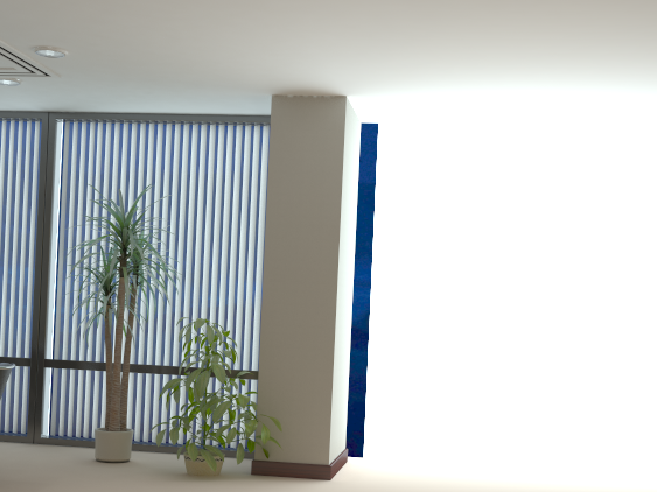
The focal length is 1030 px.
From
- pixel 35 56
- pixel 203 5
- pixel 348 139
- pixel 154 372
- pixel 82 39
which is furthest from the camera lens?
pixel 154 372

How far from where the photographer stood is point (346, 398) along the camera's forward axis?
29.5ft

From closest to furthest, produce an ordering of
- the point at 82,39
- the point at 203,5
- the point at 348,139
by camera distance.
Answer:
the point at 203,5
the point at 82,39
the point at 348,139

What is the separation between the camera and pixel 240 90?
8.20m

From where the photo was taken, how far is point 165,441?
9.18 meters

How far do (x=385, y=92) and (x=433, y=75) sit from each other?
2.30ft

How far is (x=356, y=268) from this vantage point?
35259 millimetres

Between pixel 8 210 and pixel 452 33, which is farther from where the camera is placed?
pixel 8 210

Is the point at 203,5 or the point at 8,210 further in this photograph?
the point at 8,210

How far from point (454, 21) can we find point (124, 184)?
4289 mm

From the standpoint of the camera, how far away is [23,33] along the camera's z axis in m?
6.78

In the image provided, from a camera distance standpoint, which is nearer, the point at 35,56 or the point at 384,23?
the point at 384,23

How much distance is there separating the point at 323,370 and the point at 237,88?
7.59 ft

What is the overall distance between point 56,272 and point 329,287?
2.88 metres

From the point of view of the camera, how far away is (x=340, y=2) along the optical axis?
5.83 metres

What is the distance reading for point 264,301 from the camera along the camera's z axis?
8206 millimetres

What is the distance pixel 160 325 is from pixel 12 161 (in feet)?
6.83

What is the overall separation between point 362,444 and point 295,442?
27.3 m

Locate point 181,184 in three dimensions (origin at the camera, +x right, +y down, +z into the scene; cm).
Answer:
(-134, -55, 938)

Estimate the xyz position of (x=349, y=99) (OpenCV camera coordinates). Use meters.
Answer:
(0.17, -1.17, 8.36)

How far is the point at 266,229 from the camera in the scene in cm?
825

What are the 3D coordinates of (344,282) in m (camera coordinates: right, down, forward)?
(0.14, 0.31, 8.60)

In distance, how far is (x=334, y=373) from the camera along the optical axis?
8.15 metres
